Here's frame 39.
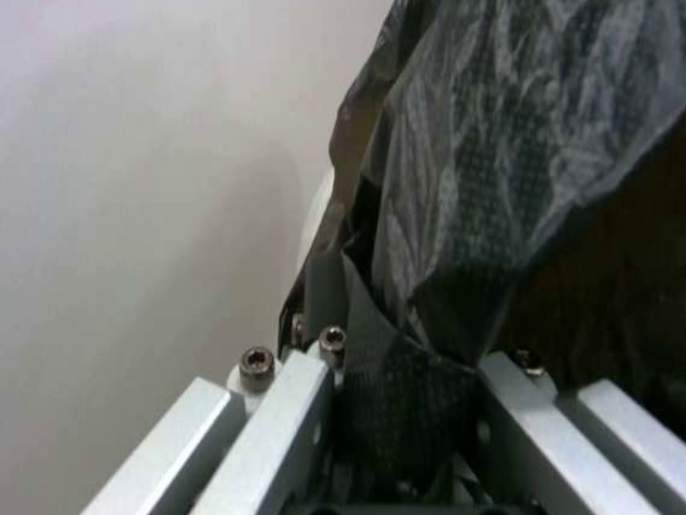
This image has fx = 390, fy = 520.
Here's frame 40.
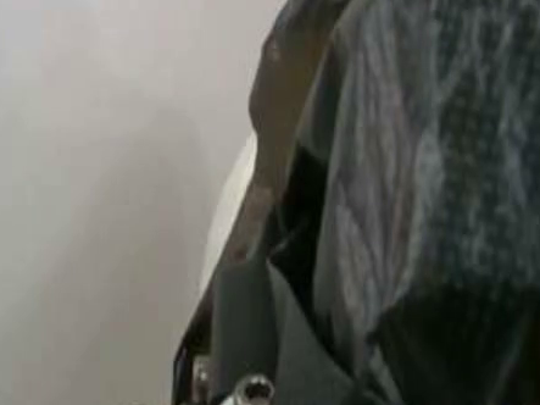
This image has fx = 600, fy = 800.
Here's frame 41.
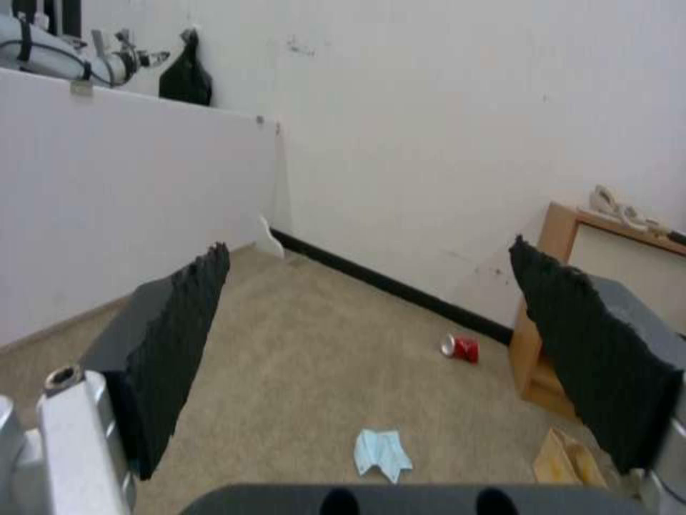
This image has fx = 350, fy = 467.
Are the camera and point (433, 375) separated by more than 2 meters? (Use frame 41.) no
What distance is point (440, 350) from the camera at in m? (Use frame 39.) 0.08 meters
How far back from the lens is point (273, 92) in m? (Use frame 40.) 0.15 meters
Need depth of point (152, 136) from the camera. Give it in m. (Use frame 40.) 0.38 meters
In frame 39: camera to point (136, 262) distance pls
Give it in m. 0.25 meters
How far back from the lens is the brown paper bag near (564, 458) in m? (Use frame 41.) 0.74 meters
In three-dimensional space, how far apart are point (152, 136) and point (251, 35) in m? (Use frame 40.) 0.15 meters
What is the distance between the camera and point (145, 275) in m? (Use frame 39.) 0.26 meters
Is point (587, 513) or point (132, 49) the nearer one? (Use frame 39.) point (587, 513)
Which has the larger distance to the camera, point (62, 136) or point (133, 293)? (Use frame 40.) point (133, 293)
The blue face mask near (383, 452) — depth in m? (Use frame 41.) 0.70 meters
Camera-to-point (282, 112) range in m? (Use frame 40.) 0.15 meters
